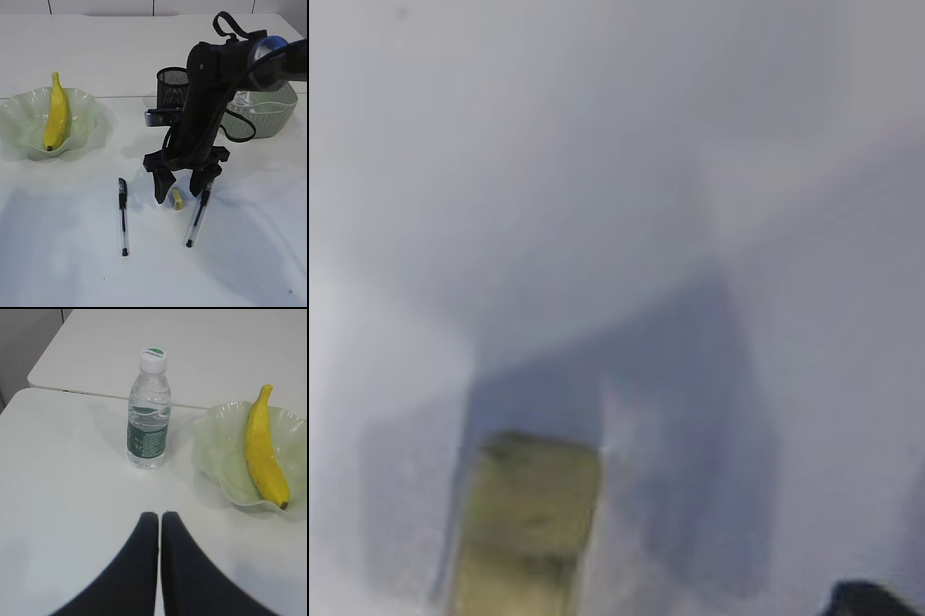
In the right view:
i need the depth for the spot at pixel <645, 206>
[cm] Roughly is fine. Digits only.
12
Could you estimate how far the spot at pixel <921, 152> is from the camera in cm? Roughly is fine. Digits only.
12
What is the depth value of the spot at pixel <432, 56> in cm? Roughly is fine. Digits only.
12
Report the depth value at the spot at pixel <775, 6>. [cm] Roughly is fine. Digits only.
11
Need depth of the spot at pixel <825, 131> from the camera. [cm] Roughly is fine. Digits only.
12
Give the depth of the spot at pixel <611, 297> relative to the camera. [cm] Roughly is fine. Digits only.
13
